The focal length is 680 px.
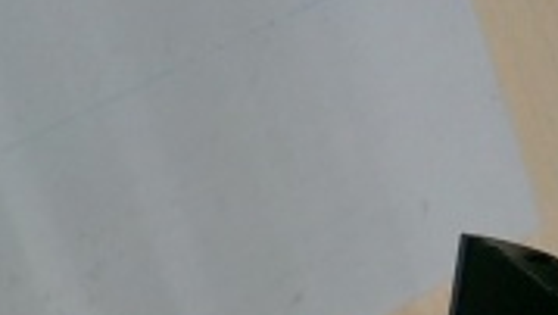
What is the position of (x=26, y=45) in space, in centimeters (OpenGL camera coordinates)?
(-8.7, 4.0, -22.9)

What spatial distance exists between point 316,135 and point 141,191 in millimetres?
74

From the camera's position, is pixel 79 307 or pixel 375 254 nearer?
pixel 79 307

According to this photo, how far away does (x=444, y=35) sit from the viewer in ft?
0.993

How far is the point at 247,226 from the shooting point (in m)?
0.265

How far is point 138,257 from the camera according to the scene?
24.6 cm

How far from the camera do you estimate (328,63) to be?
0.280 metres

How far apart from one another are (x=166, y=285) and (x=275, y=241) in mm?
47

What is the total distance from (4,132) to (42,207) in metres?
0.029

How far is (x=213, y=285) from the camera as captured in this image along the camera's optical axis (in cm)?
25.9

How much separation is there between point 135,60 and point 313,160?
8.0 cm

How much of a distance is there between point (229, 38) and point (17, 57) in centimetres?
7.9

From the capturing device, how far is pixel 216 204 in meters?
0.259

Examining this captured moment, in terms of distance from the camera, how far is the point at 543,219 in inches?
13.29

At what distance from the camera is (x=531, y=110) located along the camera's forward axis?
1.093 ft

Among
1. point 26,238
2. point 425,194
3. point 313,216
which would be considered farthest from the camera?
point 425,194

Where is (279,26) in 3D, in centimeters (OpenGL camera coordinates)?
(-0.1, 4.9, -27.0)

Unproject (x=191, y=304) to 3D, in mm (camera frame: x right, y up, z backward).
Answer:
(-33, -56, -255)

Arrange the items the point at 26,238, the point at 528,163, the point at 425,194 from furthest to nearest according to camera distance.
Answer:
the point at 528,163, the point at 425,194, the point at 26,238

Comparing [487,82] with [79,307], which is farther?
[487,82]

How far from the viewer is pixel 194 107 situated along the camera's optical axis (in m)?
0.256

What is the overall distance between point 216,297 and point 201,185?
44 millimetres
